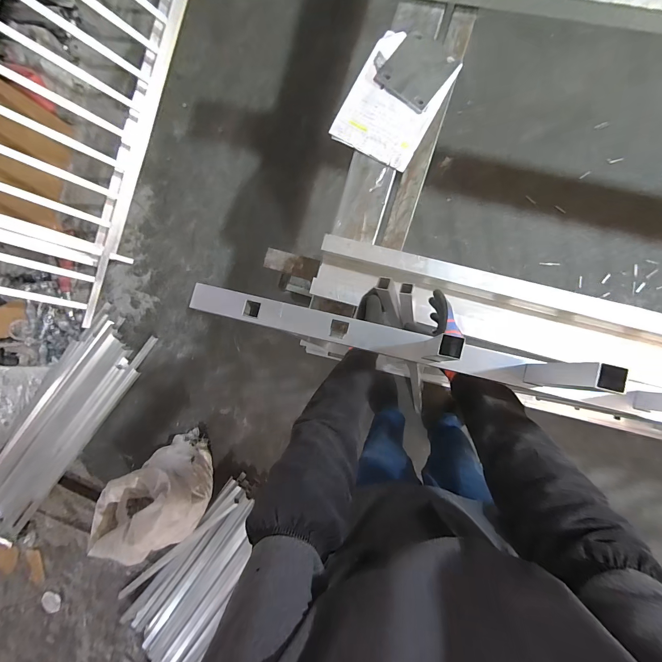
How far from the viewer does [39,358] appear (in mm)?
1541

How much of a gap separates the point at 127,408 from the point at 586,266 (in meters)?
2.12

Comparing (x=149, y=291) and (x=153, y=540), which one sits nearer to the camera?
(x=153, y=540)

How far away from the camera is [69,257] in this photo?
1.55m

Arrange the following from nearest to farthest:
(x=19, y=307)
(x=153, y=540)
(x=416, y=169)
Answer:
1. (x=416, y=169)
2. (x=153, y=540)
3. (x=19, y=307)

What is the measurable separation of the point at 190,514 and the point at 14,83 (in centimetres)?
189.4

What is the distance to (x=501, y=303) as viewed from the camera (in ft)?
2.40

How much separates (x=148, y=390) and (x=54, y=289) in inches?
26.18

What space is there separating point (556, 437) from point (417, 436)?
0.59 metres

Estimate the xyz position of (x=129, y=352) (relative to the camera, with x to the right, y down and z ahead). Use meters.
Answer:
(-0.968, 0.102, 1.526)

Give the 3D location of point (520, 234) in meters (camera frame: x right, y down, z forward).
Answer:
(0.784, -0.399, 1.315)

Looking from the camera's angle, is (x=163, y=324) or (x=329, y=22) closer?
(x=329, y=22)

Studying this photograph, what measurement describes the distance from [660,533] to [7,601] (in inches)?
121.64

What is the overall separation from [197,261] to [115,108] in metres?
0.85

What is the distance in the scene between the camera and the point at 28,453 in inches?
58.92

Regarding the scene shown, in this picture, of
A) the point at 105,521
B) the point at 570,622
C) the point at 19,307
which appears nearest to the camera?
the point at 570,622

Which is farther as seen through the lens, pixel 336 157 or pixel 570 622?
pixel 336 157

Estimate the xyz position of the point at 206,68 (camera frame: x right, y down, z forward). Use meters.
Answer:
(-0.579, -1.221, 1.476)

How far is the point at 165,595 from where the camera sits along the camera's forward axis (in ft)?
4.93

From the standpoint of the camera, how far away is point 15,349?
1.52 m

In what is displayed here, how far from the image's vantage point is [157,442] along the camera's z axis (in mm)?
1586

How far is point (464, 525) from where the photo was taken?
51.7 centimetres

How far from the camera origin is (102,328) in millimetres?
1499
